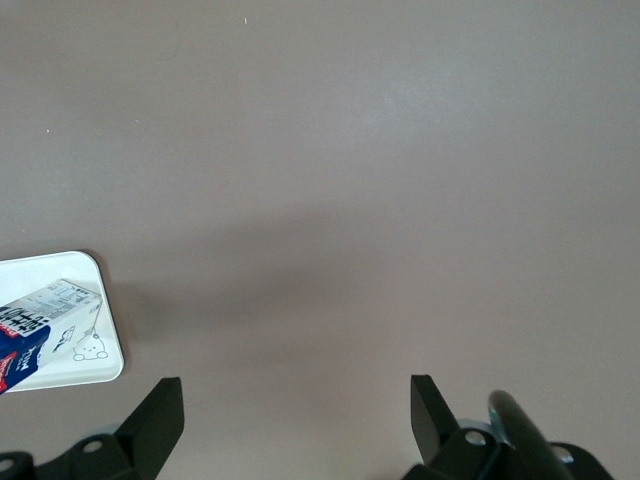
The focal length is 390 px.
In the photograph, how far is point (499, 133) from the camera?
520mm

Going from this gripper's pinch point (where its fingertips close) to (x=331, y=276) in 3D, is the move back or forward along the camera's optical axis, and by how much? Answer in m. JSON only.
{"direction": "forward", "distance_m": 0.414}

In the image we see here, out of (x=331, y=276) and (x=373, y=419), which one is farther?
(x=373, y=419)

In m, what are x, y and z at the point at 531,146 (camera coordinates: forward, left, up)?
(0.521, -0.284, 0.129)

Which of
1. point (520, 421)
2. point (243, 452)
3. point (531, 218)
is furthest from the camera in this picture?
point (243, 452)

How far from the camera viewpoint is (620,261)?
546 mm

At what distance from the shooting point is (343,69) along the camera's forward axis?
1.692ft

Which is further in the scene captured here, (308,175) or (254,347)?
(254,347)

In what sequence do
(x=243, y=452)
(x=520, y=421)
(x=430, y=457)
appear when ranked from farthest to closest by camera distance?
1. (x=243, y=452)
2. (x=520, y=421)
3. (x=430, y=457)

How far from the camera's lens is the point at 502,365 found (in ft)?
1.940

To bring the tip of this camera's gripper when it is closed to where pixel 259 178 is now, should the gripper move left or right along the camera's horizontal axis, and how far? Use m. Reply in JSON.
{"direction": "left", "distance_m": 0.079}

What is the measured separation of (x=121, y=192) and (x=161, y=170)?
7.2 centimetres

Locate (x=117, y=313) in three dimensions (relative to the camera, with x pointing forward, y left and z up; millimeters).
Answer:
(613, 327, -115)

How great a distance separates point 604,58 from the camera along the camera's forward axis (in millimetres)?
493

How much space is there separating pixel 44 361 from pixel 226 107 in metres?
0.426

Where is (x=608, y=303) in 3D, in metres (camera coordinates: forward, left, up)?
(0.560, -0.418, -0.091)

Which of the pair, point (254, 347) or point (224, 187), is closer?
point (224, 187)

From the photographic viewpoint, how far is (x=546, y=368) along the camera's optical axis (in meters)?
0.588

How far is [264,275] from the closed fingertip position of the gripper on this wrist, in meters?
0.428

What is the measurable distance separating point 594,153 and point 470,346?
32.1 cm

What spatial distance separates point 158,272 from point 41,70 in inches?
12.90

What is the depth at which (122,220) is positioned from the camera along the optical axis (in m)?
0.580

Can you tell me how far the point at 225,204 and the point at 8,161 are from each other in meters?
0.333

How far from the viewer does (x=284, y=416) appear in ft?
2.083

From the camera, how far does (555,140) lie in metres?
0.518

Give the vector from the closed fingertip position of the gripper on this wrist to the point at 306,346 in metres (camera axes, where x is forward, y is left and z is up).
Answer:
(0.441, 0.014, -0.104)

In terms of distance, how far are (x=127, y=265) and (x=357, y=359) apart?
0.385 m
